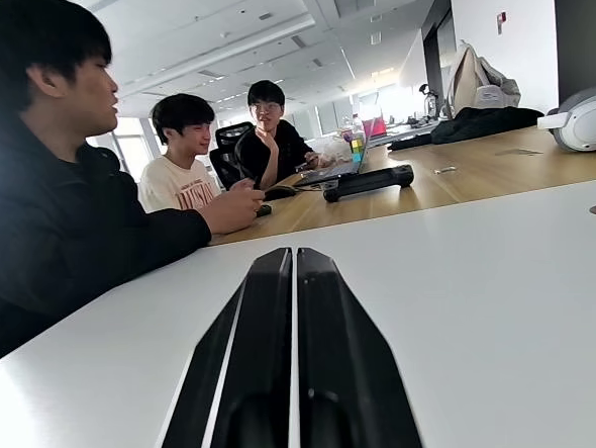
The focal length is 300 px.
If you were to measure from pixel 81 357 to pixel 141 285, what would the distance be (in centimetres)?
16.7

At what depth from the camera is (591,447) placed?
11.2 centimetres

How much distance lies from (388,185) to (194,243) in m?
0.42

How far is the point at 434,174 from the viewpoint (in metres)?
0.71

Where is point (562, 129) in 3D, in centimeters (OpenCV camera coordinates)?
(47.0, -16.7, 54.5)

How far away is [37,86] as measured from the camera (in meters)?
0.51

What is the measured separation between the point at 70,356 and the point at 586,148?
2.645ft

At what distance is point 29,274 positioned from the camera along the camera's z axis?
16.69 inches

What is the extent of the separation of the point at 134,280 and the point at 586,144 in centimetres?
78.7

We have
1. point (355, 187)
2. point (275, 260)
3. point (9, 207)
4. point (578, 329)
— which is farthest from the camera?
point (355, 187)

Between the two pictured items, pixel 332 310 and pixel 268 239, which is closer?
pixel 332 310

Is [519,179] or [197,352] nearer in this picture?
[197,352]

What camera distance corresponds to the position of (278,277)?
7.1 cm

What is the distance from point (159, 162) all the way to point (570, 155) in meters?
1.12

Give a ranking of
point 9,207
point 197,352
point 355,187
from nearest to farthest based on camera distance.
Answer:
1. point 197,352
2. point 9,207
3. point 355,187

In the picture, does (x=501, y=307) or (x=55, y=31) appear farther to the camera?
(x=55, y=31)

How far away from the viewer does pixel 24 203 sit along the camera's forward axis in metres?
0.44

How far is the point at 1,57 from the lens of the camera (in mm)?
474

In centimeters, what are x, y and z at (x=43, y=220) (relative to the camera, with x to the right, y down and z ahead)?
(-36.4, -0.4, 44.6)

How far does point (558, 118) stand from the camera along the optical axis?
0.55 m

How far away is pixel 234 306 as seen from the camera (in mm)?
65

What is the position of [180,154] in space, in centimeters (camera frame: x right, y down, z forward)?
(-40.9, -24.1, 108.7)
